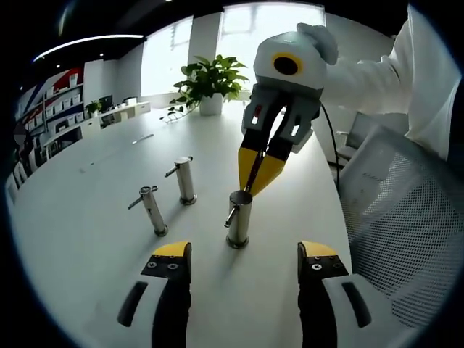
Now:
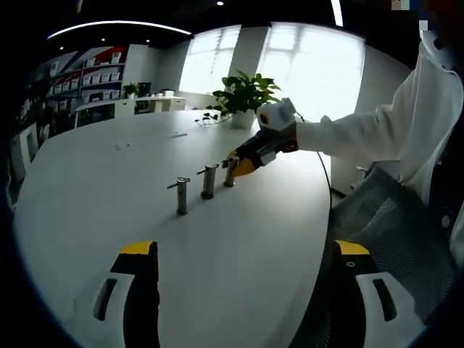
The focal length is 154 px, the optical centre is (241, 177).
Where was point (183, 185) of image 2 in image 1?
[150, 198]
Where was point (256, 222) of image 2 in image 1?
[258, 219]
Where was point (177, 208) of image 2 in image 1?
[154, 228]
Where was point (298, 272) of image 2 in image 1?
hidden
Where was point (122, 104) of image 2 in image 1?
[88, 124]
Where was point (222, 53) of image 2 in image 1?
[177, 48]
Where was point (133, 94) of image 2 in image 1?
[97, 111]
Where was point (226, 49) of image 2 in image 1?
[181, 43]
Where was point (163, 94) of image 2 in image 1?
[126, 104]
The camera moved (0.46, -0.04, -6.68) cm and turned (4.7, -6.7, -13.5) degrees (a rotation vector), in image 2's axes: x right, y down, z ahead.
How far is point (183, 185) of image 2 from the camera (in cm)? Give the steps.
Match in image 1: (150, 198)
Lens distortion: too large to triangulate
Depth ≈ 20.6 cm
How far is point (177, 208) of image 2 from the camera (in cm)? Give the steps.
Match in image 1: (154, 228)
Lens distortion: too large to triangulate
Depth ≈ 22.8 cm
